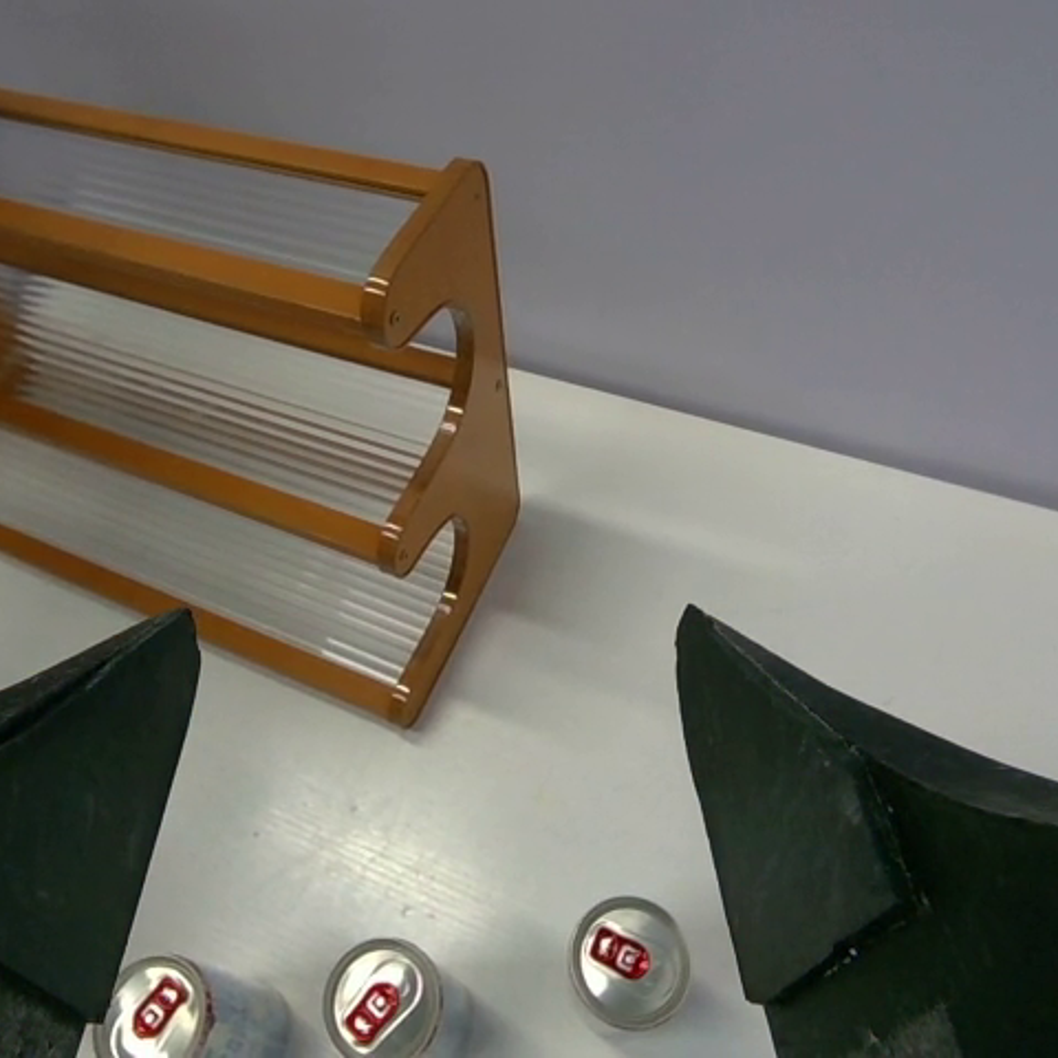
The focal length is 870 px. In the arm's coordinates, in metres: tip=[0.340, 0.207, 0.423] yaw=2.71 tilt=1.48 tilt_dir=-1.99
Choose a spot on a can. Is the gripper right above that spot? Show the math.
Can: pixel (629, 957)
Going straight down, the gripper lands at: (549, 964)
Gap right in the image ≈ 0.039 m
Gap up in the image ≈ -0.014 m
Image right, in the arm's axes = (cos(yaw), sin(yaw)) = (cos(2.71), sin(2.71)) = (-0.908, 0.418)
Image up, in the arm's axes = (-sin(yaw), cos(yaw)) = (-0.418, -0.908)
Move = gap right × image right + gap up × image up = 0.039 × (-0.908, 0.418) + (-0.014) × (-0.418, -0.908) = (-0.030, 0.029) m
Goal = tip + move = (0.340, 0.207) + (-0.030, 0.029) = (0.310, 0.236) m
Distance to move = √((-0.030)² + 0.029²) = 0.042 m
Lined up (within 0.02 m)? 0.042 ≥ 0.02, so no
